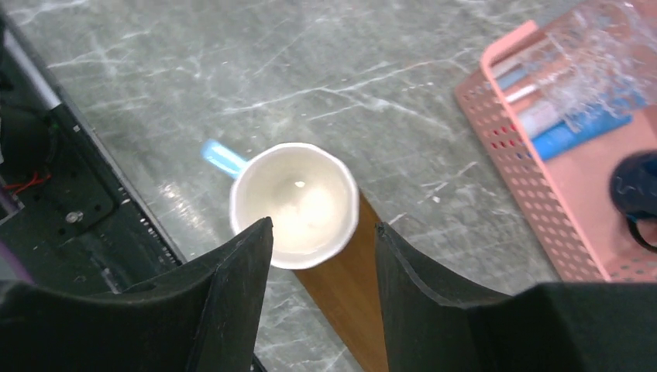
Side of the dark blue mug at (633, 185) with respect to the end effector: left or right?
A: left
B: right
B
Side of the pink slotted basket at (559, 213) with respect to the end effector: left or right?
A: right
B: left
A
What forward advance puts the fingertips level with the pink slotted basket at (559, 213)?
A: 0.211 m
B: 0.099 m
C: 0.447 m
D: 0.950 m
B
what depth is the dark blue mug at (633, 185) at
A: 0.112 m
B: 0.651 m
C: 0.362 m
D: 0.201 m
C
